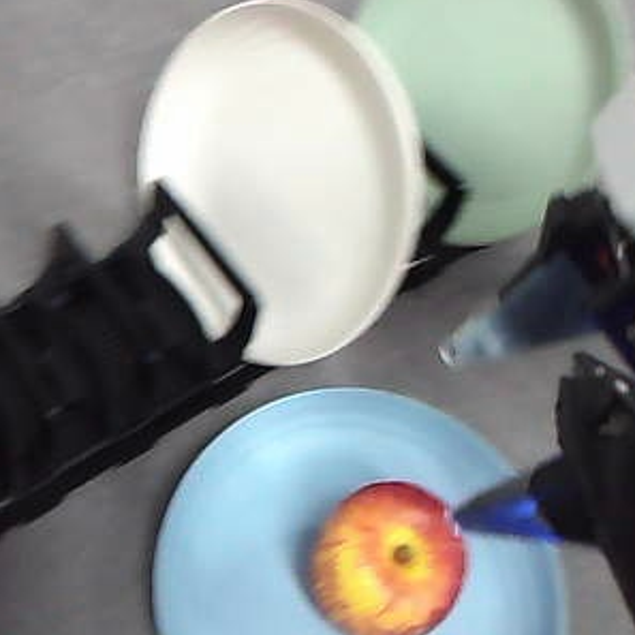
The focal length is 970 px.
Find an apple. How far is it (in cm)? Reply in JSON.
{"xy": [385, 561], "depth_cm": 45.4}
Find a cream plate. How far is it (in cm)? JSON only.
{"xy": [279, 172], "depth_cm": 56.8}
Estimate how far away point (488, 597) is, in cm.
49.6
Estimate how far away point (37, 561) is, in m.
0.496
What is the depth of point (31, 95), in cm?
71.8
